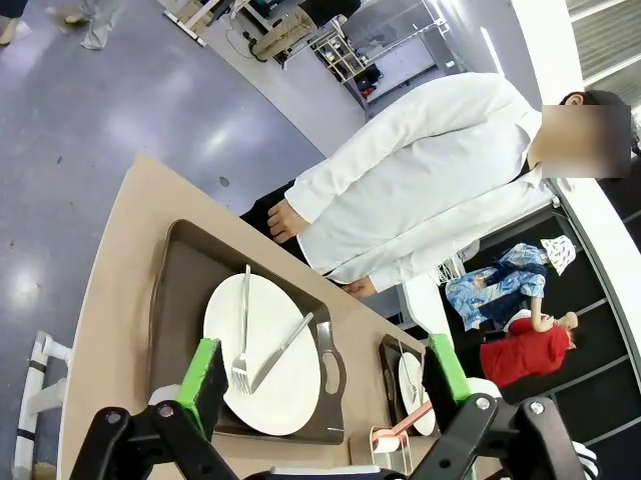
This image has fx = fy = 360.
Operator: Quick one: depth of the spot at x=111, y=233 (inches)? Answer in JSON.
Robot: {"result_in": 16.2}
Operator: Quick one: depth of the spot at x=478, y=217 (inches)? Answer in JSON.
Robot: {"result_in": 30.2}
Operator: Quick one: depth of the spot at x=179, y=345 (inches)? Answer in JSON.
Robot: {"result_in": 16.9}
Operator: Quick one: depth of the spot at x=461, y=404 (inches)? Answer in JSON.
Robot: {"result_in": 3.9}
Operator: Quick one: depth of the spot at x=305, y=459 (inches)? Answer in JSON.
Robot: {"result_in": 20.4}
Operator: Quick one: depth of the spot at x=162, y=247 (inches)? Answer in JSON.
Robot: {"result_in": 18.8}
